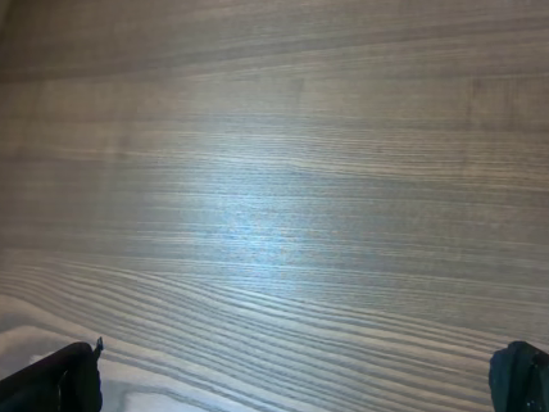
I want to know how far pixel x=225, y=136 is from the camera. Depth: 445 mm.
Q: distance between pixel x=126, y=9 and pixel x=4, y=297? 376 mm or so.
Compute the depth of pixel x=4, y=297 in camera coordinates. Somewhere near 494 mm.
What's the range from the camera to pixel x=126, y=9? The camera is 543 mm from pixel x=126, y=9.
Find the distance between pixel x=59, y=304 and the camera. Somewhere near 465 mm.
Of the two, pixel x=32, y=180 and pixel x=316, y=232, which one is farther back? Pixel x=32, y=180 is the more distant one.
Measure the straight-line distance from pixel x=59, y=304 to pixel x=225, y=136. Around 257 mm.
